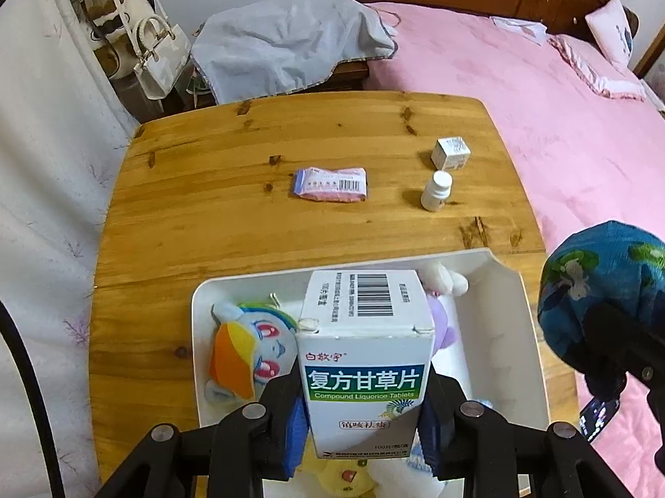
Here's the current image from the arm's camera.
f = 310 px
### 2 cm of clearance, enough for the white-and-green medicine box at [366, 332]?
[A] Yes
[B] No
[B]

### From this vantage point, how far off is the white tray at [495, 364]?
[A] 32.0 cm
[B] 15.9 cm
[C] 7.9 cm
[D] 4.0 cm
[A]

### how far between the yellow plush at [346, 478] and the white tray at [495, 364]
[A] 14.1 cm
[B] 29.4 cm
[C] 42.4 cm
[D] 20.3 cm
[D]

